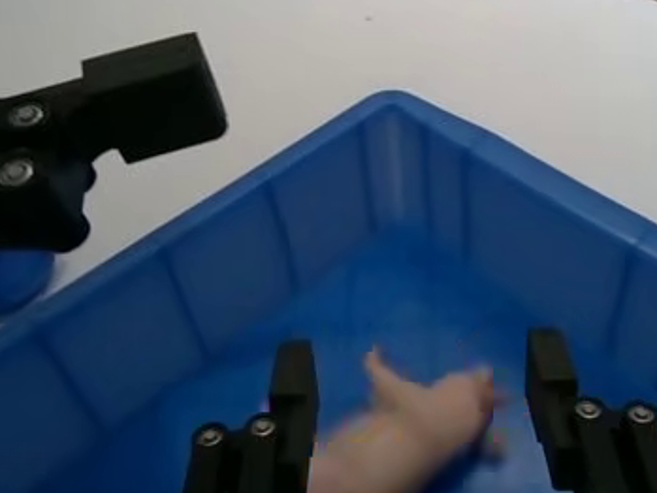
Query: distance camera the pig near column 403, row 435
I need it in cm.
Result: Maybe 25.6 cm.
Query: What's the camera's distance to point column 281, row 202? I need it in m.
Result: 0.294 m or so.
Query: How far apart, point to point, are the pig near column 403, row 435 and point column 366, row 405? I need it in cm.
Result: Around 3.9 cm.
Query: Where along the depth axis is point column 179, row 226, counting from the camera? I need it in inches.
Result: Roughly 10.7 in.
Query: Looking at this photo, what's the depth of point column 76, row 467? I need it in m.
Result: I'd estimate 0.288 m.
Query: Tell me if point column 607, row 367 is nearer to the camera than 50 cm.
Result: yes
